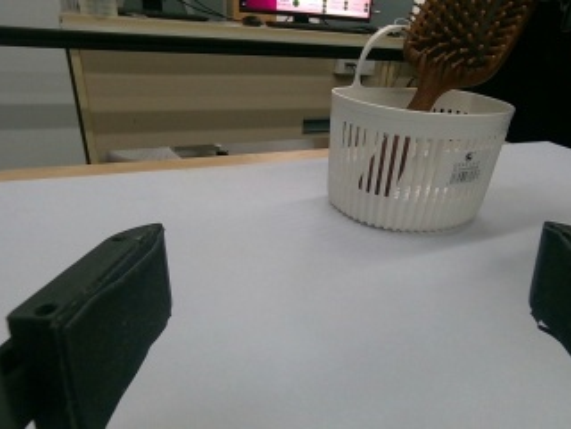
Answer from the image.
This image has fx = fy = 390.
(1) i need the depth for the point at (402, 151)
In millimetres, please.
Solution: 289
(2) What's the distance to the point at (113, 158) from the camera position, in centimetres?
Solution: 138.8
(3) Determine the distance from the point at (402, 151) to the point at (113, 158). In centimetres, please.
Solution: 130.6
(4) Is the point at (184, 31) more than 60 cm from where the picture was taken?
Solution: Yes
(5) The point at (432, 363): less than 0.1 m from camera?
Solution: No
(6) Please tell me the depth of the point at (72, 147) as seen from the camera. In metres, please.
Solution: 1.295
